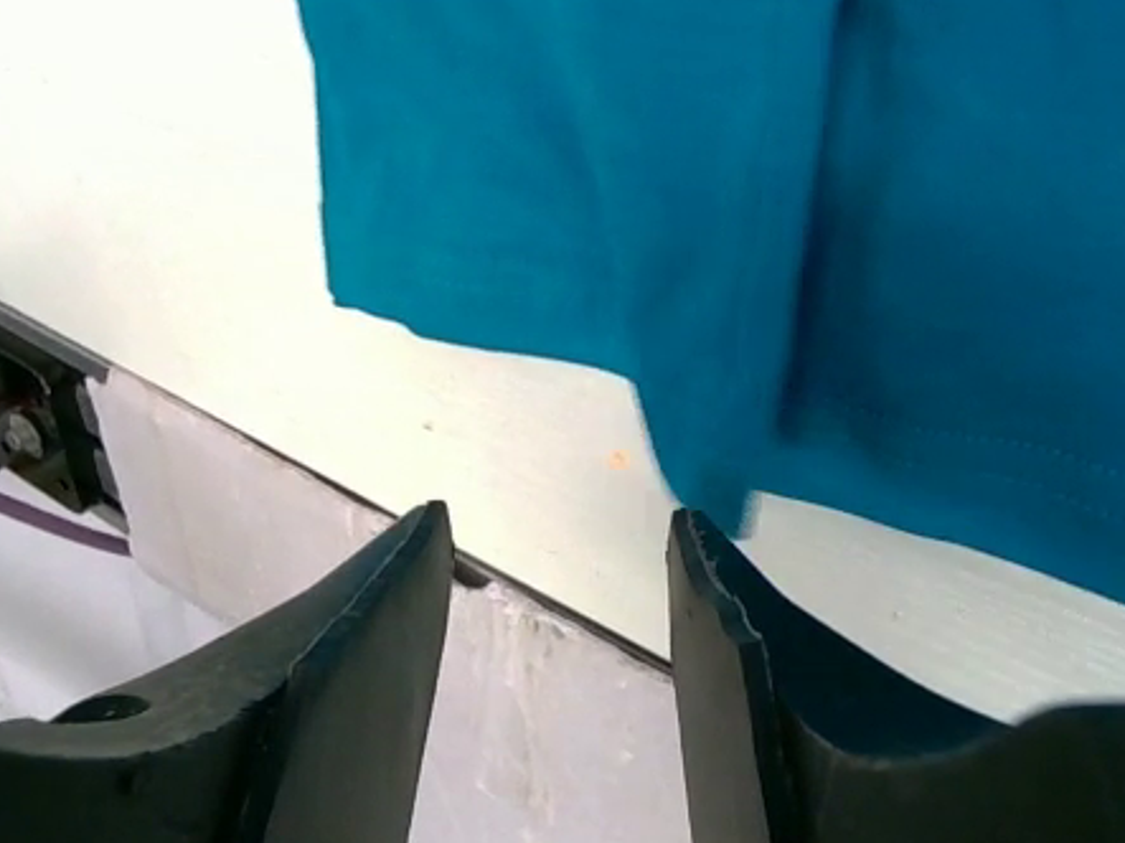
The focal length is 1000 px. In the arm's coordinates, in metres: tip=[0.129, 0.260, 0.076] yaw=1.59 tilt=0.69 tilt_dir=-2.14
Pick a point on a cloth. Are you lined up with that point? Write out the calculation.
Cloth: pixel (945, 140)
Spot straight below the gripper: (694, 422)
Offset right in the image ≈ 0.032 m
Offset up in the image ≈ 0.053 m
Image right, in the arm's axes = (cos(yaw), sin(yaw)) = (cos(1.59), sin(1.59)) = (-0.019, 1.000)
Image up, in the arm's axes = (-sin(yaw), cos(yaw)) = (-1.000, -0.019)
Move = offset right × image right + offset up × image up = 0.032 × (-0.019, 1.000) + 0.053 × (-1.000, -0.019) = (-0.054, 0.031) m
New position = tip + move = (0.129, 0.260) + (-0.054, 0.031) = (0.075, 0.291) m
Length of the move = √((-0.054)² + 0.031²) = 0.062 m
Lined up (within 0.02 m)? 0.062 ≥ 0.02, so no
